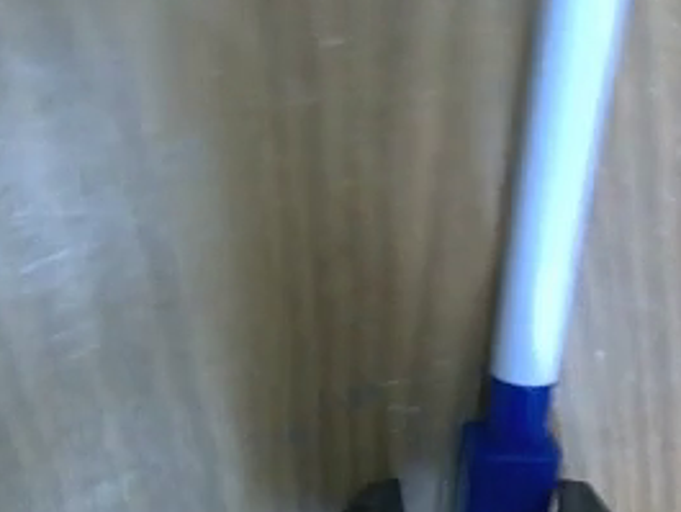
**camera to the white pen at (x=551, y=237) distance pls
Give it in mm. Leave out the unit.**
132

**Where along the depth axis is point (x=484, y=343), counting from the camera? Give it in mm. Leave out the unit.**
144

**From where this photo was taken, how far away is point (x=376, y=425)? Give it in mm. Leave out the unit.**
147

**From the camera, how far is point (x=620, y=119)? Give it in mm. Leave out the unit.**
134

**Judging from the image, how far is the white pen at (x=551, y=237) from point (x=21, y=163)? Give it in mm. Leave out the unit.**
66

